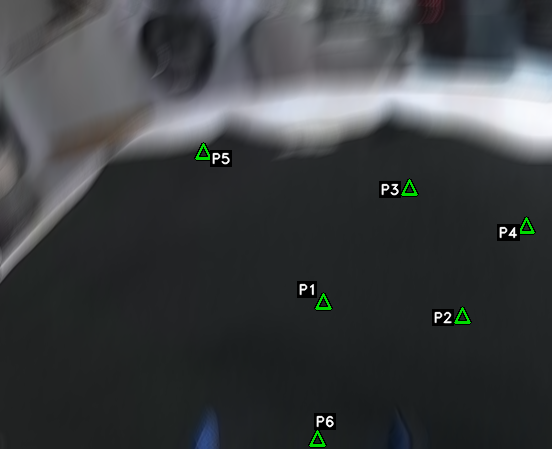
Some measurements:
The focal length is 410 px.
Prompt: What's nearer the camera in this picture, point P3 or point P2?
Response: Closer: point P2

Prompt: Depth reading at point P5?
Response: It's roughly 452 millimeters from the lens.

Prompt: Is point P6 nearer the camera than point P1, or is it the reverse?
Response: Point P6, I think.

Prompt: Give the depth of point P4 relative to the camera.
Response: Its depth is about 238 millimeters.

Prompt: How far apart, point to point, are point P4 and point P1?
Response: I get 150 millimeters.

